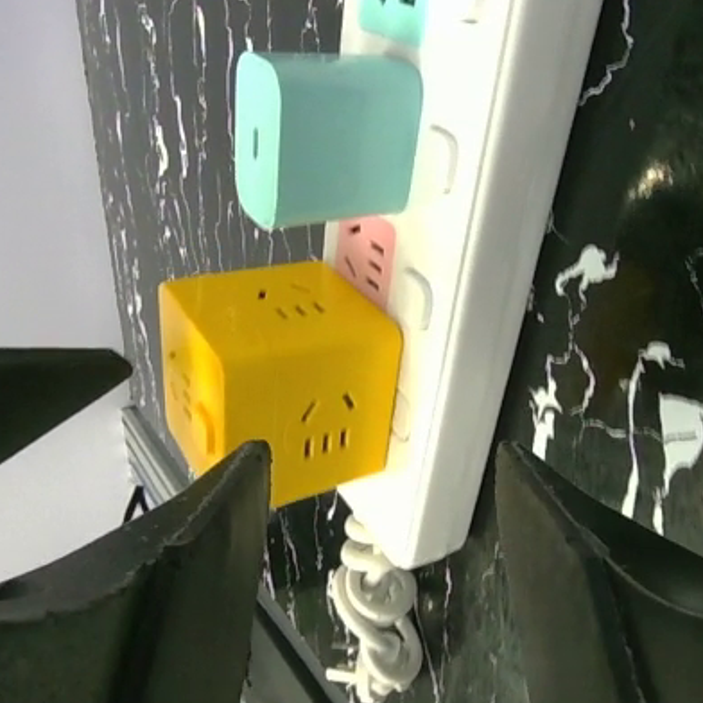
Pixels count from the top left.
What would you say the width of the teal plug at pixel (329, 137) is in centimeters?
about 4.9 cm
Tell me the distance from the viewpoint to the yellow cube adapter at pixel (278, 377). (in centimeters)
about 20.0 cm
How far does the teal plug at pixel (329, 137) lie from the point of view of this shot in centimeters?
about 17.7 cm
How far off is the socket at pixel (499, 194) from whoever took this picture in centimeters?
about 17.8 cm
